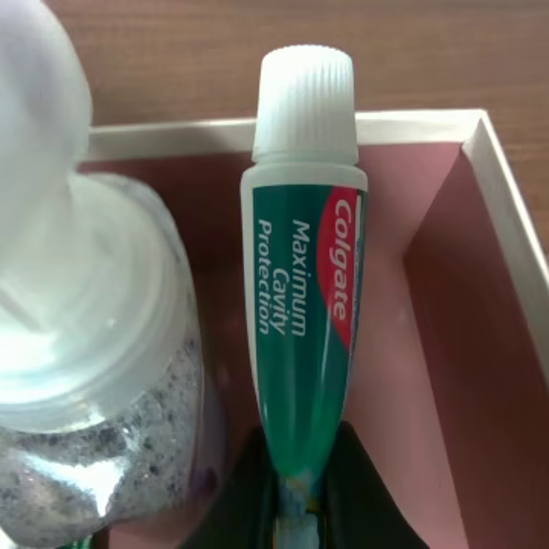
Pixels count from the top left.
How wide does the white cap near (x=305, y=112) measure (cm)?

That'd be about 1.5 cm.

